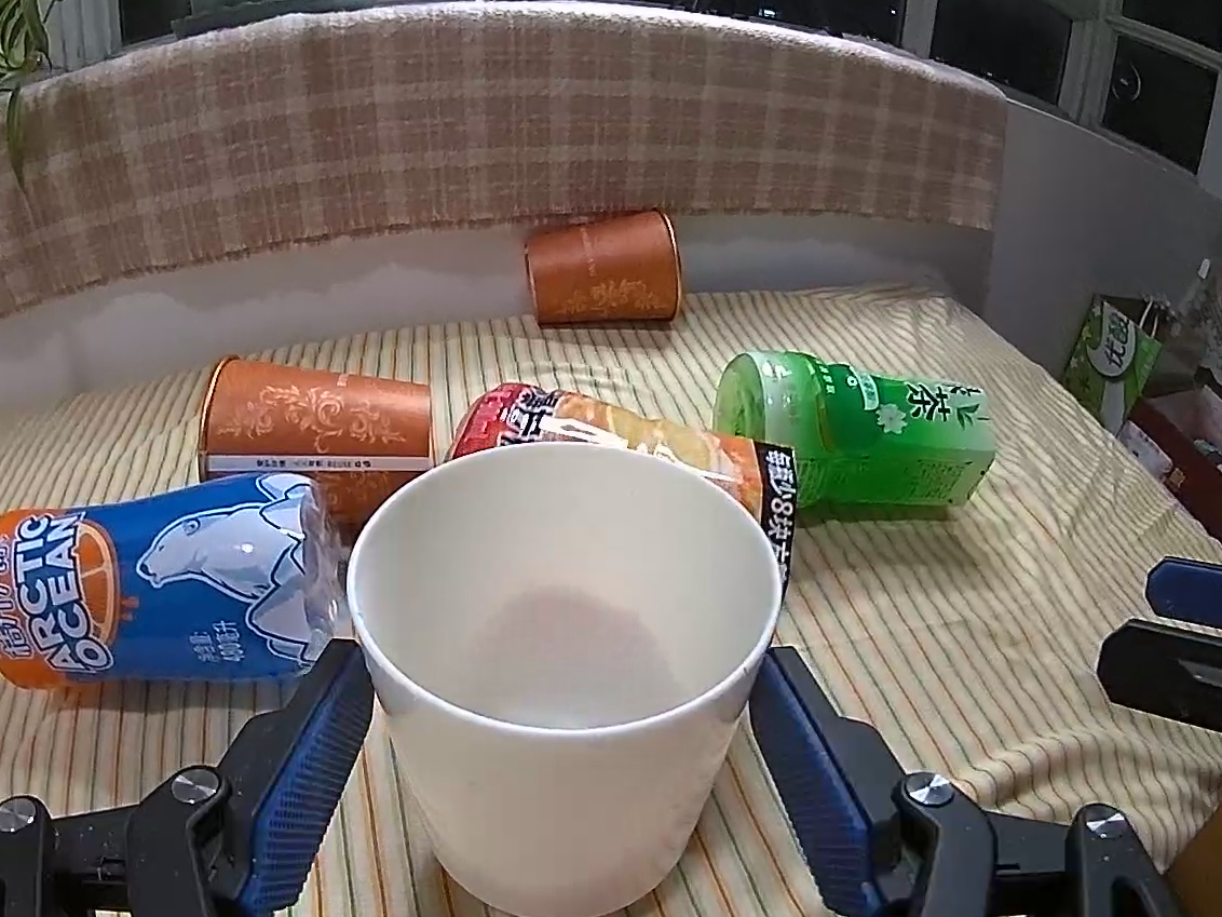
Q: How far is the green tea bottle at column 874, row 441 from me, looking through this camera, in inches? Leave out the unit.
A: 10
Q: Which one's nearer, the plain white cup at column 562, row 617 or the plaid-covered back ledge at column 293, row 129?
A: plain white cup
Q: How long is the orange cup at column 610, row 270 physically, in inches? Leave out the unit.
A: 3
